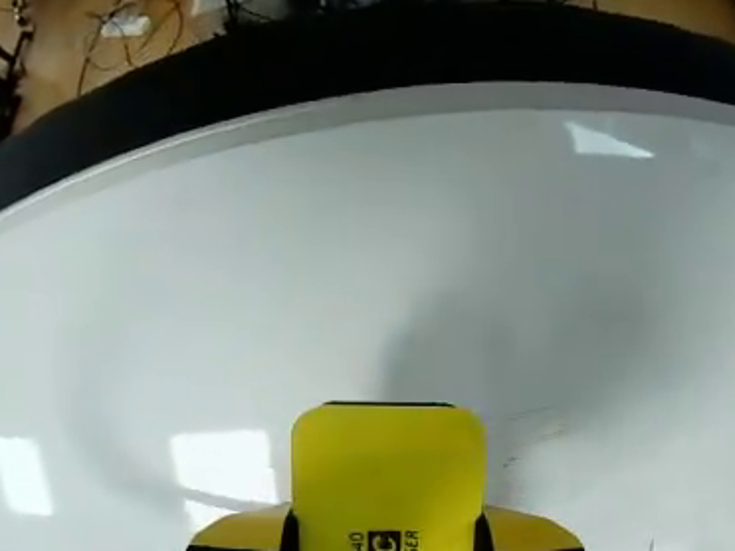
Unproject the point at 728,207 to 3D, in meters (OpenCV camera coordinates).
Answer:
(0.196, -0.046, 0.165)

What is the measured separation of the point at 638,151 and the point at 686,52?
4.43 inches

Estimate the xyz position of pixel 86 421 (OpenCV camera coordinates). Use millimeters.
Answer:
(-145, 68, 169)

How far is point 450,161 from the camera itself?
0.176m

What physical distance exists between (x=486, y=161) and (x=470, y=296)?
0.199 ft

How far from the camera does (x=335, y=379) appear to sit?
0.165 metres

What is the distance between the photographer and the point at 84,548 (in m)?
0.157

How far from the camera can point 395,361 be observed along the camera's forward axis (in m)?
0.164

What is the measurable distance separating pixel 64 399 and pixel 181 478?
3.21 inches

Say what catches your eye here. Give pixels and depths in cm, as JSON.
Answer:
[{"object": "eraser", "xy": [387, 532], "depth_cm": 8.0}]

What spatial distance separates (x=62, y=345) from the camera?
0.577 feet

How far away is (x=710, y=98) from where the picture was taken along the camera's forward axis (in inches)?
6.96

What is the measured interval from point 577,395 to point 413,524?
0.363 feet

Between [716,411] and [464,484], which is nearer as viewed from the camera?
[464,484]

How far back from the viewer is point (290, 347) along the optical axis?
16.8 centimetres

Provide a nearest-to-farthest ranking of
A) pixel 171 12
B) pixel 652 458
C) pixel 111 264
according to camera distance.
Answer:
pixel 652 458
pixel 111 264
pixel 171 12

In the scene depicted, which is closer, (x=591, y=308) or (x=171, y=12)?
(x=591, y=308)

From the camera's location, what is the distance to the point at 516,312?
0.539 feet
